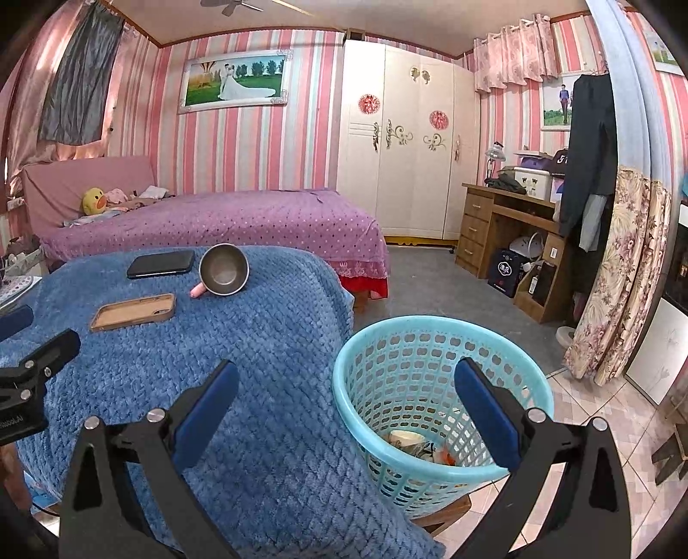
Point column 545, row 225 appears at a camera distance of 1.23 m.
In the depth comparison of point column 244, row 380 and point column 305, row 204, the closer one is point column 244, row 380.
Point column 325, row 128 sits 2.64 m from the camera.
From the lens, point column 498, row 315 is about 1.39 m away.
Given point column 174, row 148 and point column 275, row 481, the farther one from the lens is point column 174, row 148.
